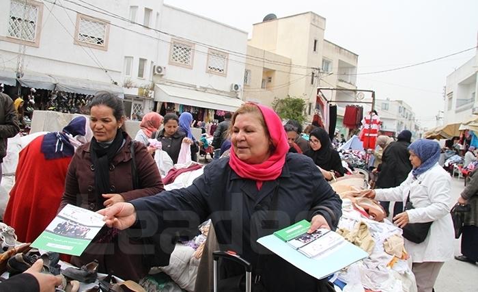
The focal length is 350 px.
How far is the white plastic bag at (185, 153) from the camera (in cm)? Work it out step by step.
Endpoints: (187, 143), (184, 165)
Physical size ≈ 34.4 cm
Apparent size = √((187 - 184)² + (165 - 143)²) = 22 px
Distance from the camera = focal length × physical size / apparent size = 350 × 34.4 / 22 = 547.3 cm
